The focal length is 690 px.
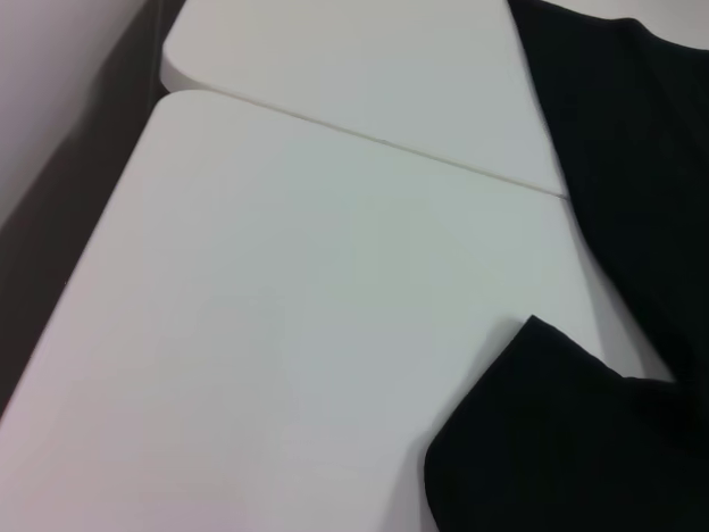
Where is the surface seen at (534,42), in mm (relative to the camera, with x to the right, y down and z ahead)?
(142, -176, 553)

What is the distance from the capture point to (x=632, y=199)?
428 mm

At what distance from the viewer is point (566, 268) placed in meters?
0.365

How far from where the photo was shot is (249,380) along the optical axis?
0.841 ft

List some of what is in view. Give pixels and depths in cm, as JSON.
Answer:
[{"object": "sleeve", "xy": [560, 448], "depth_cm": 27.9}]

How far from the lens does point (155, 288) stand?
272 mm

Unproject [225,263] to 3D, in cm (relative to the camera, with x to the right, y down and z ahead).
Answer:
(-5.5, -0.1, 29.3)

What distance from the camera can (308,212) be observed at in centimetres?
33.3

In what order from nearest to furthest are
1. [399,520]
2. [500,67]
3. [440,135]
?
[399,520], [440,135], [500,67]

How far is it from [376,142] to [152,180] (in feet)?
0.441

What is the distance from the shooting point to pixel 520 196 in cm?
40.0

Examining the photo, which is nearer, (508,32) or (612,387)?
(612,387)

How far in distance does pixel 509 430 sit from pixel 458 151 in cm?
18.8

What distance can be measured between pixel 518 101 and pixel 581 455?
27.5cm

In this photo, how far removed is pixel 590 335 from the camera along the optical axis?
33.4cm

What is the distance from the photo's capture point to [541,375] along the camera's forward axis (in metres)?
0.304

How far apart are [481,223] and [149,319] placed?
186mm

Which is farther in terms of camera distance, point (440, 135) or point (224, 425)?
point (440, 135)
